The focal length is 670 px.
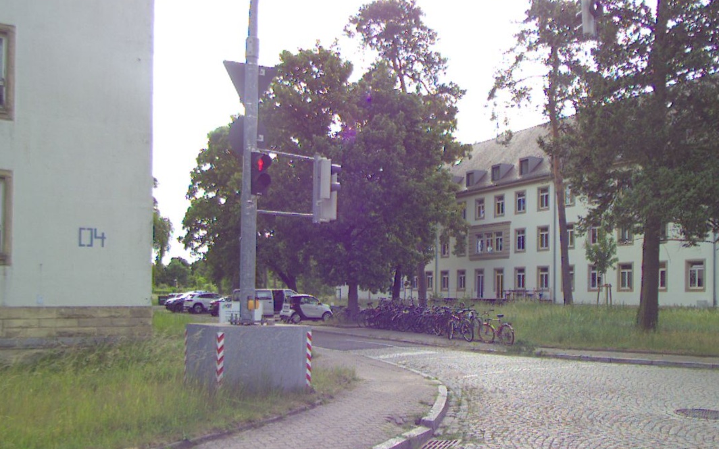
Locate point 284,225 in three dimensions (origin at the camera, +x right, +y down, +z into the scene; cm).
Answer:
(-327, 7, 2935)

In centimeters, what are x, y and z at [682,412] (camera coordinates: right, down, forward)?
(414, 233, 841)

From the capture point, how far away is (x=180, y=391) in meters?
7.65

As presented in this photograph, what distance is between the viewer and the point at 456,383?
1186cm

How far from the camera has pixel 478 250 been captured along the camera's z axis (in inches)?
2656

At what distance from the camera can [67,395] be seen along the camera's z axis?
7778 mm

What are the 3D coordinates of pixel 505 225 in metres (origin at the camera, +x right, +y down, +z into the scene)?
(14.06, 0.15, 64.27)

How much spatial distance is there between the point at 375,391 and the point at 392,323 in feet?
60.0

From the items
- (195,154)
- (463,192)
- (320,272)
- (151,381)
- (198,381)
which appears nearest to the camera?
(198,381)

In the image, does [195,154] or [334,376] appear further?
[195,154]

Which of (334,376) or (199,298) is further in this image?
(199,298)

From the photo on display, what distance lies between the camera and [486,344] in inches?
765

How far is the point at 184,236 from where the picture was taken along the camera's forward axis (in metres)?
56.8

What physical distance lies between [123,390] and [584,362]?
1056cm

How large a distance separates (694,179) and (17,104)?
667 inches

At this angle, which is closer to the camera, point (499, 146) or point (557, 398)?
point (557, 398)

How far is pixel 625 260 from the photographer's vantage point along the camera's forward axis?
54.7m

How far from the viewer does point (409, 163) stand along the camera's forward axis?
30.4m

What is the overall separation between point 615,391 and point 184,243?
50436 mm

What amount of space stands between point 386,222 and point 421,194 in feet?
17.4

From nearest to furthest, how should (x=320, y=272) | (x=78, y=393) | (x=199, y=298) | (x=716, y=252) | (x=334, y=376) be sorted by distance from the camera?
(x=78, y=393) < (x=334, y=376) < (x=320, y=272) < (x=716, y=252) < (x=199, y=298)

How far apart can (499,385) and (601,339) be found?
28.4ft

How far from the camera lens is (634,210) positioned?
17.9m
